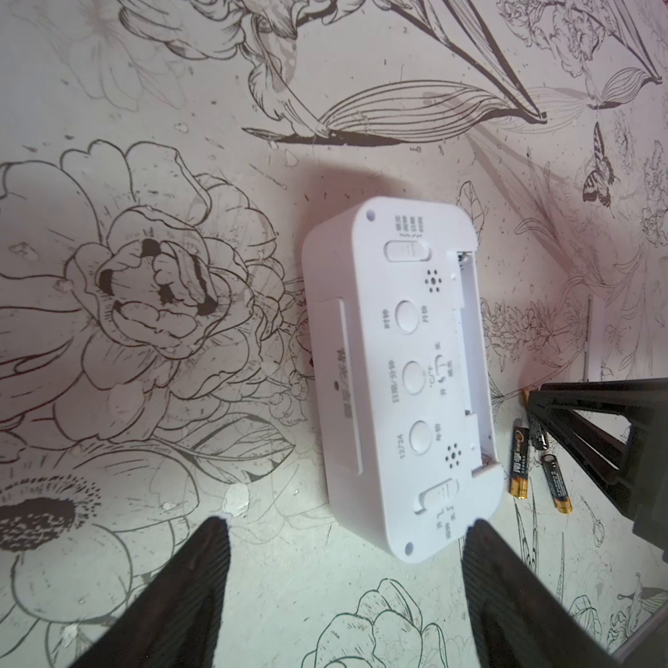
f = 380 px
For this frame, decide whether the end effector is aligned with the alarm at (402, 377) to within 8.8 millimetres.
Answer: no
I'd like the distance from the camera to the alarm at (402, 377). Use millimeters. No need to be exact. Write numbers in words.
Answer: one hundred forty-eight millimetres
